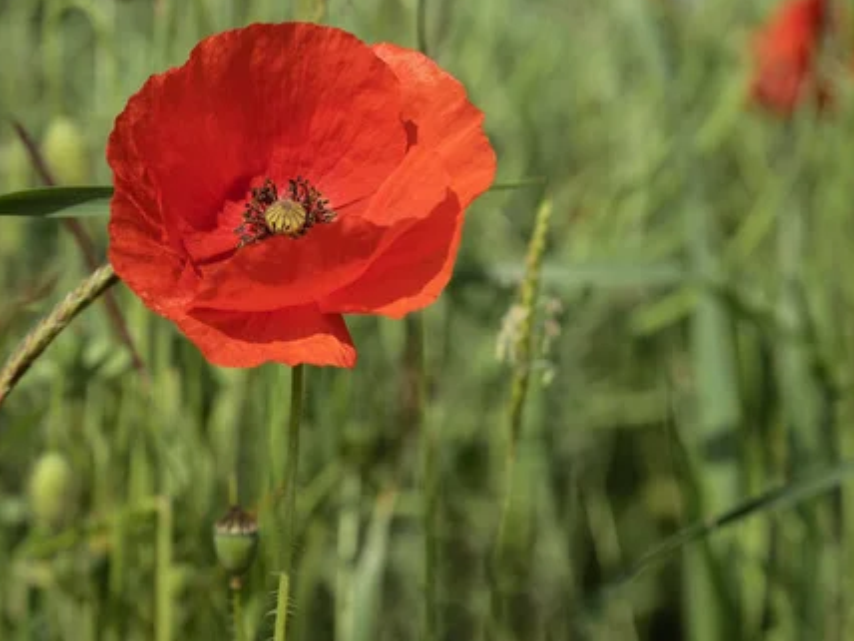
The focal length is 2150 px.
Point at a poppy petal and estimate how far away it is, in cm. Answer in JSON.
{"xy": [264, 124], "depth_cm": 41.0}
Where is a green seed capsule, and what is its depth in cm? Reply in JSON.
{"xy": [236, 542], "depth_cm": 40.4}
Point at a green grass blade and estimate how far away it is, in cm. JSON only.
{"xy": [797, 492], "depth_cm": 47.8}
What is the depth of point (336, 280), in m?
0.37
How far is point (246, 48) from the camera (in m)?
0.39
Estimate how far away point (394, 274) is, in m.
0.38
